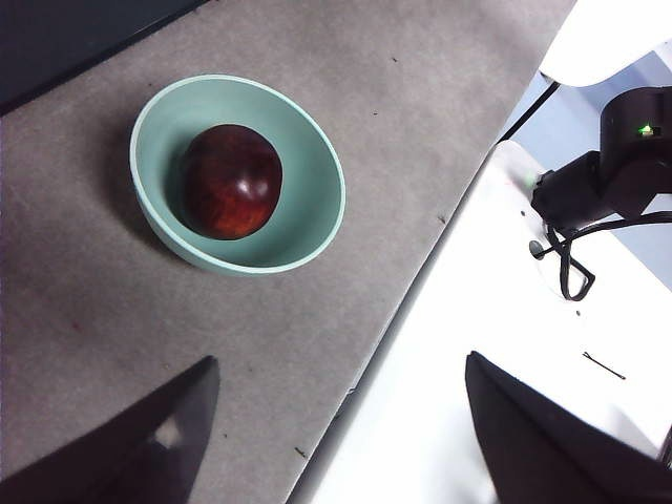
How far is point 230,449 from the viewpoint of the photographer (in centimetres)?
26.3

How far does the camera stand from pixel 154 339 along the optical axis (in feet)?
0.863

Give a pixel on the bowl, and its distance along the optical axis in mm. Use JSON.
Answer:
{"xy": [305, 173], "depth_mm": 312}

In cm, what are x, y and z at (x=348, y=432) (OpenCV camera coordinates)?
(0.3, 11.2, 29.9)

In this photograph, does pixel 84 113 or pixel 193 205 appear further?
pixel 84 113

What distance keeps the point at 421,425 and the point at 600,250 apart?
0.301m

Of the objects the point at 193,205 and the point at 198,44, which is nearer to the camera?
the point at 193,205

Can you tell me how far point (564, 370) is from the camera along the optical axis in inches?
16.32

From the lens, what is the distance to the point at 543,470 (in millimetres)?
83

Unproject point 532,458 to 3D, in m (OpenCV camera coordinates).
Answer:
(0.034, 0.037, 0.086)

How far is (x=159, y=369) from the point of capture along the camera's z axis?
259 mm

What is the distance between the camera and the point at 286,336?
301 mm

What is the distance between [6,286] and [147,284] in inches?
2.57

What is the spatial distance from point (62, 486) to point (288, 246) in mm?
224

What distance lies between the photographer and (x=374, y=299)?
13.51 inches

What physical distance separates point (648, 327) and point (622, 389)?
0.309ft

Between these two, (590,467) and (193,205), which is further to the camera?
(193,205)

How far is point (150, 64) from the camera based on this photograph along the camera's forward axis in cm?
31.9
